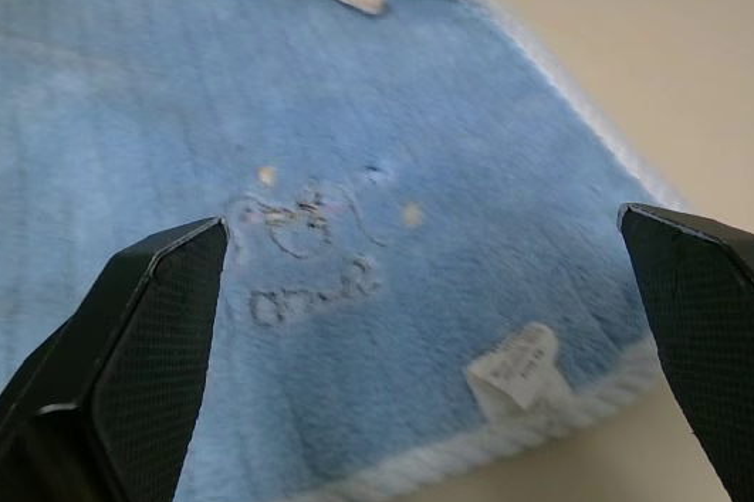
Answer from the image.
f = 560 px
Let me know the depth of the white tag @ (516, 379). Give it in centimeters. The camera is 13.3 centimeters from the white tag @ (516, 379).
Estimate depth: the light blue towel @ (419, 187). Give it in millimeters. Looks like 172 millimeters.
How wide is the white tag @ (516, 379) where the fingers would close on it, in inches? The white tag @ (516, 379): about 0.8 inches.
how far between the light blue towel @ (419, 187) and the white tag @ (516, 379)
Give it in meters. My estimate is 0.064 meters.
